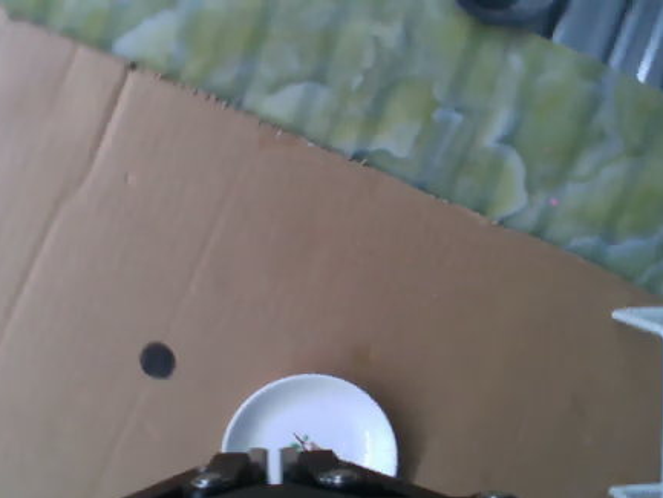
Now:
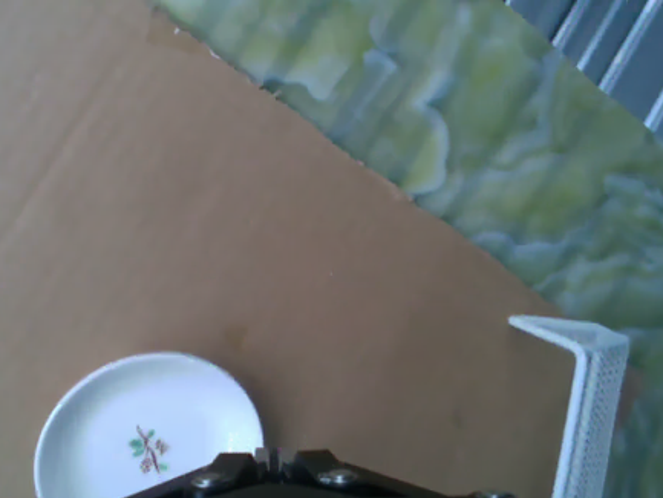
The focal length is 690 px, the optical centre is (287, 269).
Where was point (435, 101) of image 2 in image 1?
[504, 137]
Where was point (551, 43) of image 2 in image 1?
[606, 64]
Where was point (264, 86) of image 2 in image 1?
[353, 158]
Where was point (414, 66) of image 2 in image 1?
[479, 113]
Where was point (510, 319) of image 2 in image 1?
[613, 314]
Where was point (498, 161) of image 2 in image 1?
[576, 175]
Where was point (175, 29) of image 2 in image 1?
[278, 132]
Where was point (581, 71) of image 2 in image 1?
[641, 80]
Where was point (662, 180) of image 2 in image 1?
out of view
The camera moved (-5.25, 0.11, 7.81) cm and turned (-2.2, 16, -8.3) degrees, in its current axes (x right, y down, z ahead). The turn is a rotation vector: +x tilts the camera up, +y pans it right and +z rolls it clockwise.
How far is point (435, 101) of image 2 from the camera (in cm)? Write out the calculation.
In image 1: (504, 137)
Lens distortion: small
Without the rotation = (504, 137) rotated by (2.2, -16, 8.3) degrees = (324, 134)
Shift in x = 324 - 435 = -111 px
Pixels from centre = 324 - 287 = 37 px
Depth = (focal length * move right - pixels from centre * move ahead) / shift = (690 * (-5.25) - 37 * 7.81) / (-111) = (-3622.5 - 288.97) / (-111) = -3911.47 / (-111) = 35.2 cm
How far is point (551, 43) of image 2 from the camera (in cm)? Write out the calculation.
In image 1: (606, 64)
Lens distortion: small
Without the rotation = (606, 64) rotated by (2.2, -16, 8.3) degrees = (422, 85)
Shift in x = 422 - 551 = -129 px
Pixels from centre = 422 - 287 = 135 px
Depth = (focal length * move right - pixels from centre * move ahead) / shift = (690 * (-5.25) - 135 * 7.81) / (-129) = (-3622.5 - 1054.35) / (-129) = -4676.85 / (-129) = 36.3 cm
